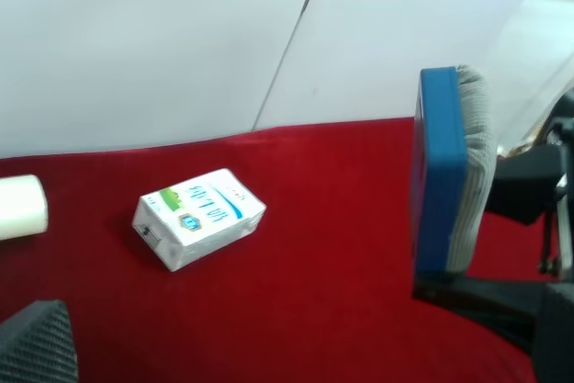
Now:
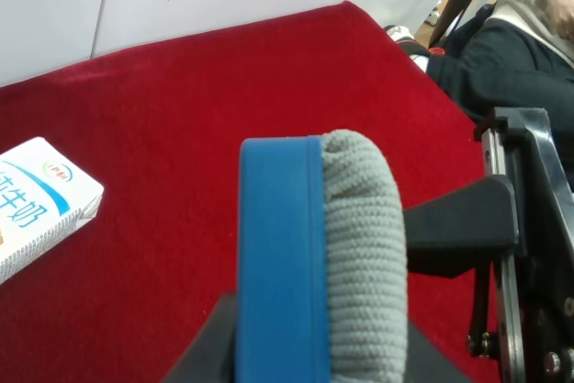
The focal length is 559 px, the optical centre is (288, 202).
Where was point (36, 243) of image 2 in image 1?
[219, 235]
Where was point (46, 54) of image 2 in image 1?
[226, 123]
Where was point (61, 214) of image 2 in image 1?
[237, 218]
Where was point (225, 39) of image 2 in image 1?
[349, 129]
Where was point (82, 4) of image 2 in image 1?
[257, 89]
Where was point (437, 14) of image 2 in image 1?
[531, 141]
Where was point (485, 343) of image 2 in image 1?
[548, 266]
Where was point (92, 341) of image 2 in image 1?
[247, 313]
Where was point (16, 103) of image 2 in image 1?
[203, 153]
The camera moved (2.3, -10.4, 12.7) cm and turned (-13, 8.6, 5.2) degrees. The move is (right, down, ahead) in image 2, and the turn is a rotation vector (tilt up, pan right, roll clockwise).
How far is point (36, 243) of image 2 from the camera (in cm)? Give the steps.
In image 1: (219, 235)
Lens distortion: small
Without the rotation = (219, 235) rotated by (13, -8.6, -5.2) degrees = (128, 117)
Parallax in y = 117 - 243 = -126 px
Pixels from centre = 117 - 202 = -85 px
Depth = (focal length × move down - pixels from centre × move ahead) / parallax = (559 × (-10.4) - (-85) × 12.7) / (-126) = (-5813.6 - (-1079.5)) / (-126) = -4734.1 / (-126) = 37.6 cm
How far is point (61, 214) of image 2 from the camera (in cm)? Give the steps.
In image 1: (237, 218)
Lens distortion: small
Without the rotation = (237, 218) rotated by (13, -8.6, -5.2) degrees = (144, 97)
Parallax in y = 97 - 214 = -117 px
Pixels from centre = 97 - 202 = -105 px
Depth = (focal length × move down - pixels from centre × move ahead) / parallax = (559 × (-10.4) - (-105) × 12.7) / (-117) = (-5813.6 - (-1333.5)) / (-117) = -4480.1 / (-117) = 38.3 cm
